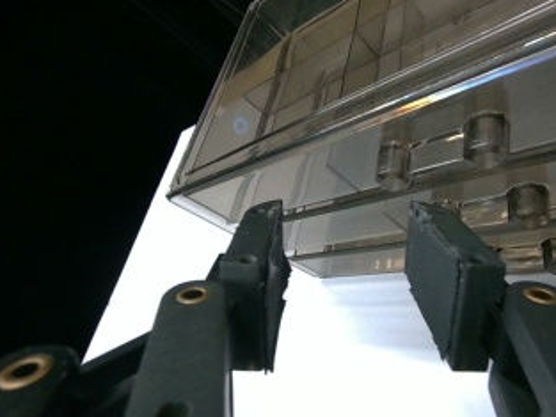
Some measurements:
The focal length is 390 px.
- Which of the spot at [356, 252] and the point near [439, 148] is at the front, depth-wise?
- The point near [439, 148].
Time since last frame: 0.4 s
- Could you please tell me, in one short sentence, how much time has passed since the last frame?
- It has been 0.4 s since the last frame.
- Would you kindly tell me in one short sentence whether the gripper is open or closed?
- The gripper is open.
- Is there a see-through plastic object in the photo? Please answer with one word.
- Yes
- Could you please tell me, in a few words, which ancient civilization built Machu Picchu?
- The Inca civilization
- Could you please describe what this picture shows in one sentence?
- A black two-fingered gripper points toward a transparent, smoky-tinted plastic container with compartments, resting on a bright white surface against a dark background.
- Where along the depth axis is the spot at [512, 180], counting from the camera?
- 0.104 m.
